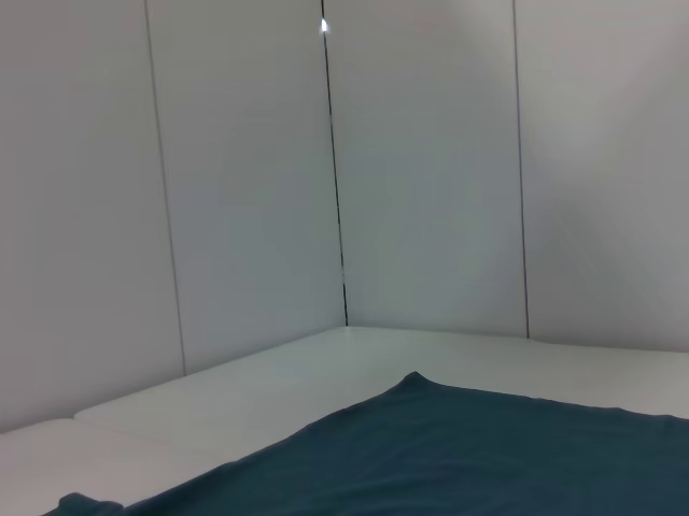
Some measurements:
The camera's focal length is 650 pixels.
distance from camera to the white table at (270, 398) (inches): 34
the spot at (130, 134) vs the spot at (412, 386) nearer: spot at (412, 386)
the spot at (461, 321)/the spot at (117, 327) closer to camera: spot at (117, 327)
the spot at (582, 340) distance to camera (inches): 40
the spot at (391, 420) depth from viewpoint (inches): 29
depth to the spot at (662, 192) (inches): 36
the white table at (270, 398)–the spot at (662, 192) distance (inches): 24
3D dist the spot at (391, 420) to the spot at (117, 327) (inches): 18
